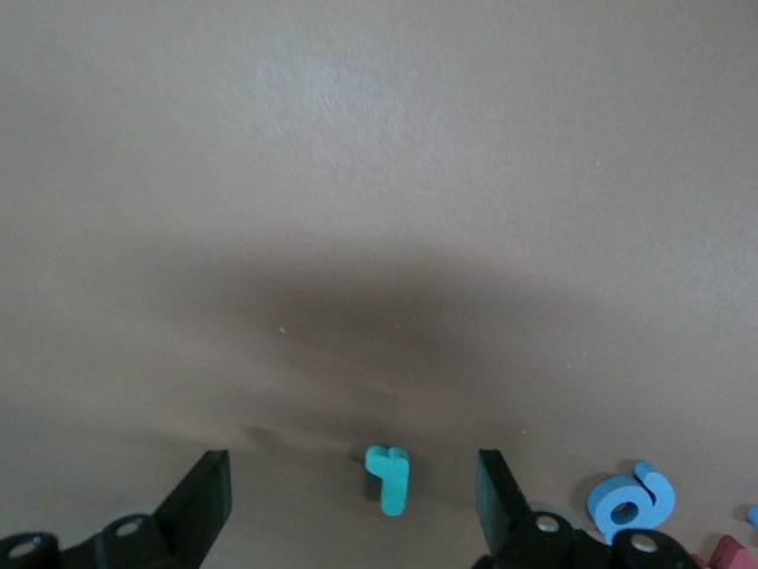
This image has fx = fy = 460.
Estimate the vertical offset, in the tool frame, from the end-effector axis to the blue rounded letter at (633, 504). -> 2.6 centimetres down in the tool frame.
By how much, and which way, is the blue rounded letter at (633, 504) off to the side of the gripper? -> That's 11.1 centimetres to the right.
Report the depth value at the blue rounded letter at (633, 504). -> Around 18.3 centimetres.
